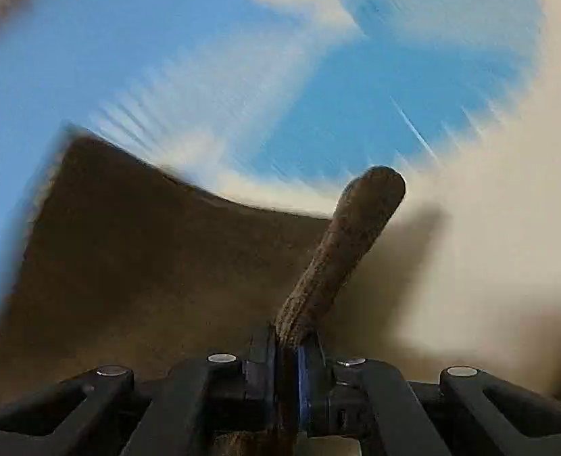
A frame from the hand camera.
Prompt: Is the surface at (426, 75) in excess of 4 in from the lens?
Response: Yep

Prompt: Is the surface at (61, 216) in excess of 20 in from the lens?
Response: Nope

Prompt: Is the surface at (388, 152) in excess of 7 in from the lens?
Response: Yep

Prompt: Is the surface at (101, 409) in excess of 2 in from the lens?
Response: Yep

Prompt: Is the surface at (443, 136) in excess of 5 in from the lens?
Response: Yep

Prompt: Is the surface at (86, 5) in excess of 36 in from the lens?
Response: Nope

